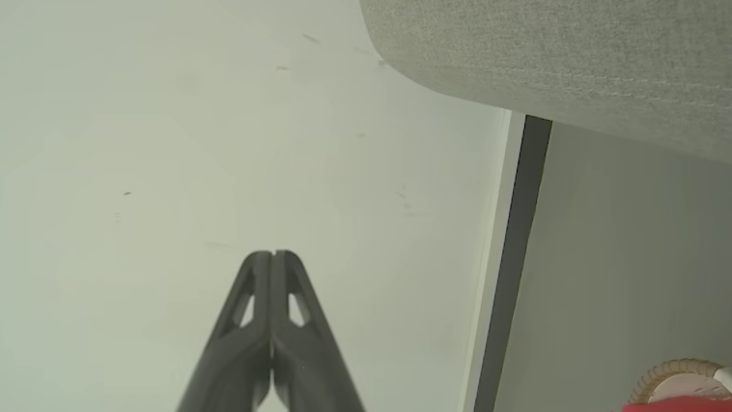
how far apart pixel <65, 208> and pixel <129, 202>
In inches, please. 3.3 inches
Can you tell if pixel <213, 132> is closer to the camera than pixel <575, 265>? yep
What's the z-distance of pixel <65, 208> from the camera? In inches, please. 21.9 inches
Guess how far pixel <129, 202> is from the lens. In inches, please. 22.7 inches
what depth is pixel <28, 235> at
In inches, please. 21.8 inches
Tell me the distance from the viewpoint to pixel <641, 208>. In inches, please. 23.0 inches
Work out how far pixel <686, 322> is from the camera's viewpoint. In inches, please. 20.9 inches
